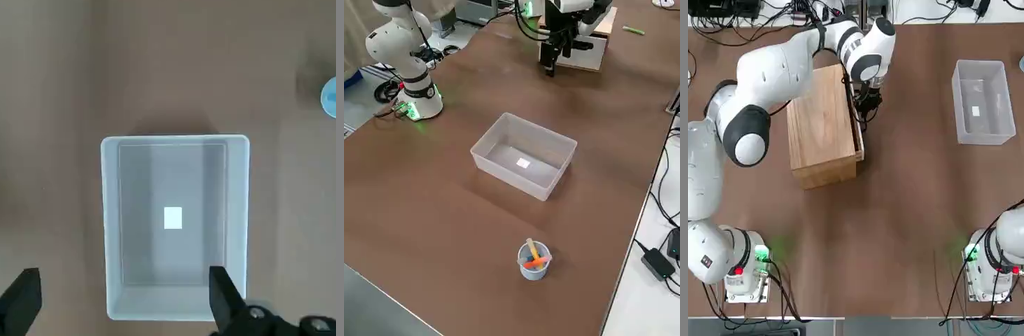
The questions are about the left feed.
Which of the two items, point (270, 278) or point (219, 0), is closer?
point (219, 0)

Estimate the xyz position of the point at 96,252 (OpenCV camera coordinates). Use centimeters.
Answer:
(-14.9, 17.4, 58.3)

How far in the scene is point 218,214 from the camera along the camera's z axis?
0.583m

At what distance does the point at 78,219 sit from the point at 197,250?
0.253 m

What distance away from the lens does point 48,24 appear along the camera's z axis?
0.537m

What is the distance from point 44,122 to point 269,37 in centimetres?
46.3

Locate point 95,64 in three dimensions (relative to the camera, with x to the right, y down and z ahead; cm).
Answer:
(-14.2, -20.1, 54.7)

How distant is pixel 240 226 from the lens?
1.684 ft

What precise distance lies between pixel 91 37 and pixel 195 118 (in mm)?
256

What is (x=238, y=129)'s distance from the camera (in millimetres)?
568

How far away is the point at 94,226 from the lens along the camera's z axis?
22.76 inches

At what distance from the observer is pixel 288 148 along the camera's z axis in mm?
575

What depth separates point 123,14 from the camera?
1.772 feet

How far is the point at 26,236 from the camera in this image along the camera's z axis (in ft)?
1.889

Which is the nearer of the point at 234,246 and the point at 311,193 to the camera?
the point at 234,246

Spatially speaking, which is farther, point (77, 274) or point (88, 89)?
point (77, 274)

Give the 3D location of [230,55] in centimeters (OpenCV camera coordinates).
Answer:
(11.8, -21.4, 55.4)

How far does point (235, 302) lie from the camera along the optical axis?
10.9 cm

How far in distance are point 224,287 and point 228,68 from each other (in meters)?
0.507

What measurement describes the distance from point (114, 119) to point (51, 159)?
151 mm

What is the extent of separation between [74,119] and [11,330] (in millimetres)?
495
